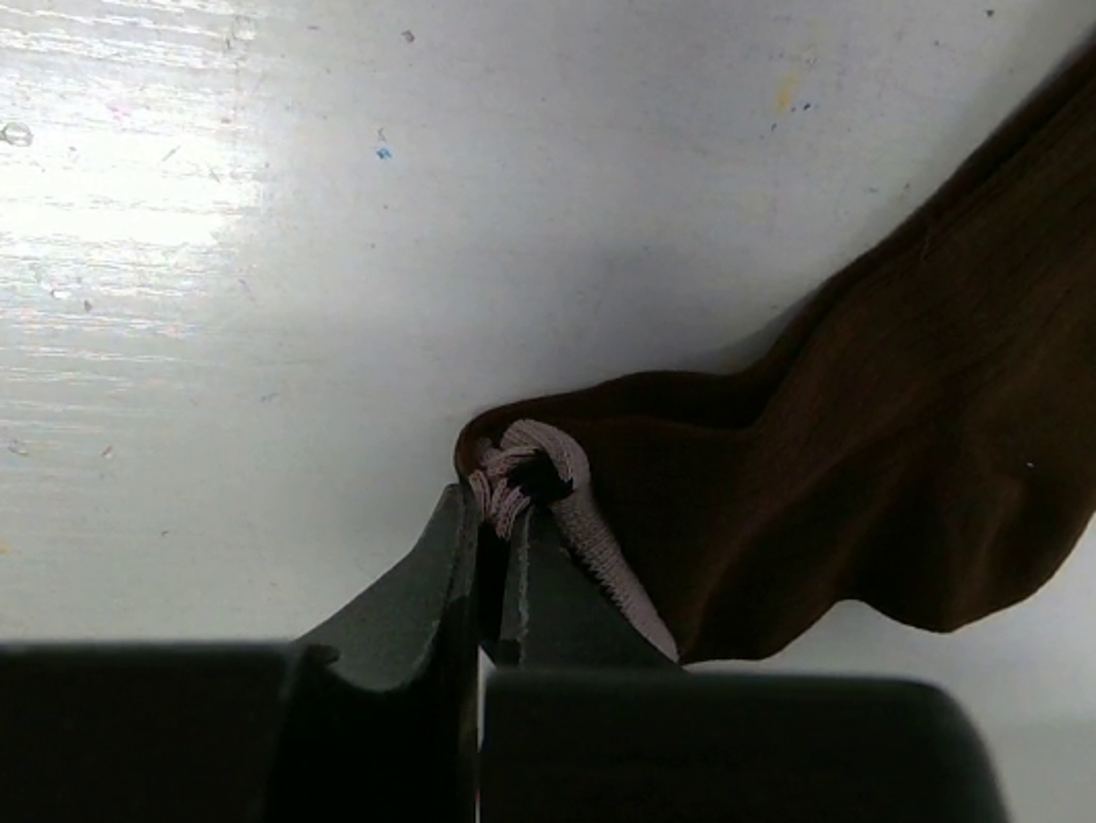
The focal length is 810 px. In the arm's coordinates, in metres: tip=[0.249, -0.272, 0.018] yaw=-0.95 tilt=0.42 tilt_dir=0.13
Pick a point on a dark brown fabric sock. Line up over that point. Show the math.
Dark brown fabric sock: pixel (917, 455)
Where the gripper would land: (497, 473)
Gap right in the image: about 0.087 m
Gap up in the image: about -0.001 m
Image right, in the arm's axes = (cos(yaw), sin(yaw)) = (cos(-0.95), sin(-0.95)) = (0.582, -0.813)
Image up, in the arm's axes = (-sin(yaw), cos(yaw)) = (0.813, 0.582)
Move = gap right * image right + gap up * image up = 0.087 * (0.582, -0.813) + (-0.001) * (0.813, 0.582) = (0.050, -0.071) m
New position = tip + move = (0.249, -0.272) + (0.050, -0.071) = (0.299, -0.343) m
Length of the move = sqrt(0.050^2 + (-0.071)^2) = 0.087 m
Lined up already (within 0.02 m)? 0.087 >= 0.02, so no
